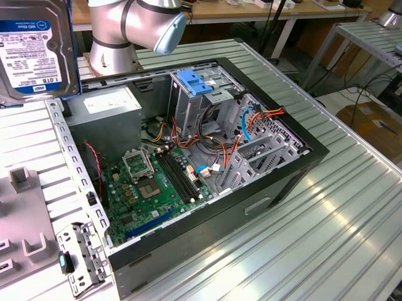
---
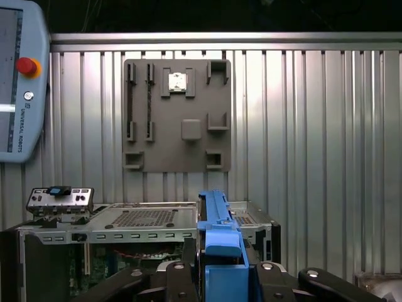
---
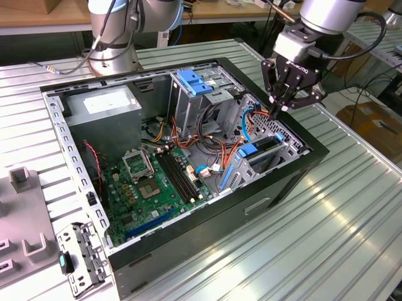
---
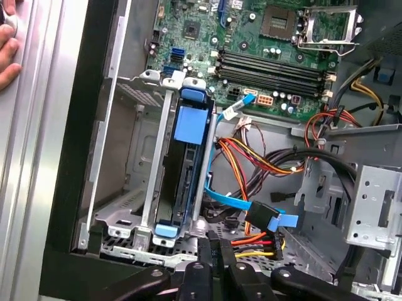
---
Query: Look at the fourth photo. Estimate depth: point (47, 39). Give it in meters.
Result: Approx. 0.340 metres
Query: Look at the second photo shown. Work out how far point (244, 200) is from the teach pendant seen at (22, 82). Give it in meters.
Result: Approx. 0.468 metres
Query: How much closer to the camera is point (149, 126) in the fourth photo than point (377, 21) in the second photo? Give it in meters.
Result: 0.997 metres
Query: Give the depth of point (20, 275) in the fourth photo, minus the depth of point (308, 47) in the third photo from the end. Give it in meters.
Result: -0.139 metres
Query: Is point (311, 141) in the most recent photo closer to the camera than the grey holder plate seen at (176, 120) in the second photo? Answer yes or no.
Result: Yes
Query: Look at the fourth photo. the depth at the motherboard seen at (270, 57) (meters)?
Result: Approx. 0.322 metres
